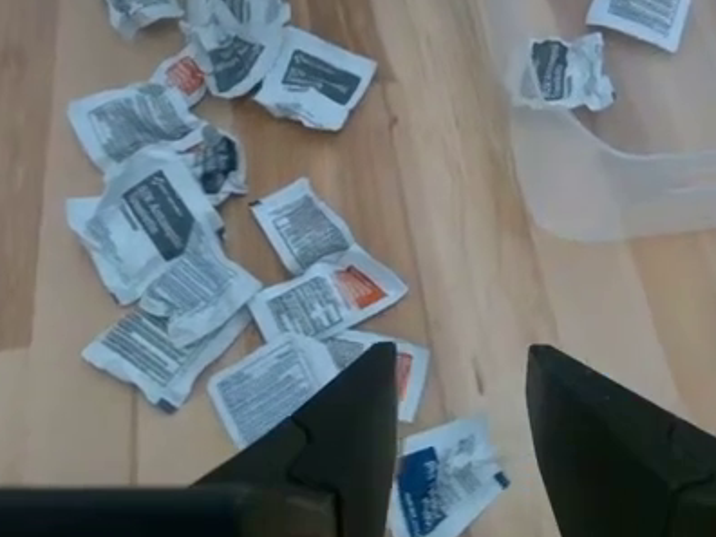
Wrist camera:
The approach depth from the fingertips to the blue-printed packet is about 3 inches.
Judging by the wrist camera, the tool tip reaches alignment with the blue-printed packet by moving down.
